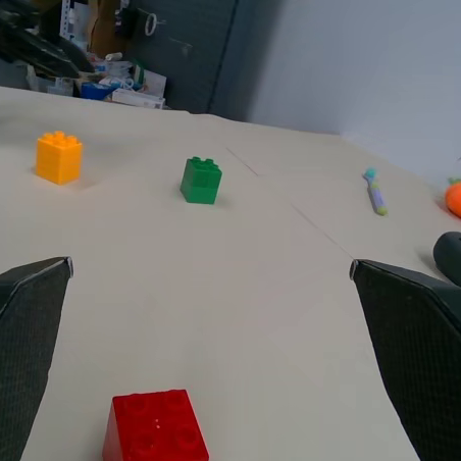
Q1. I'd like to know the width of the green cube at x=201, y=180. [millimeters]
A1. That'd be about 38 millimeters.

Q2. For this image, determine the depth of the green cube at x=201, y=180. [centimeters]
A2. I'd say 40.9 centimeters.

